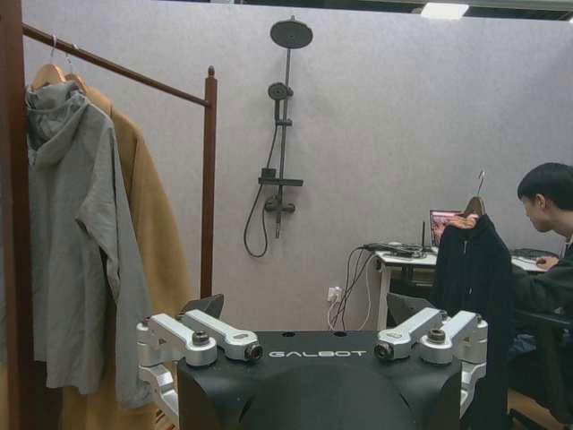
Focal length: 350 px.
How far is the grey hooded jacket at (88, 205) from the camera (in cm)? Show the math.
Physical size ≈ 65.7 cm
Opposite edges: (85, 95), (94, 391)
Size in pixels = √((94 − 85)² + (391 − 95)²) = 296 px
Depth = focal length × physical size / size in pixels = 350 × 65.7 / 296 = 77.7 cm
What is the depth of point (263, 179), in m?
2.125
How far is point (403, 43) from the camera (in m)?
2.155
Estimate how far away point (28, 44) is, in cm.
212.6
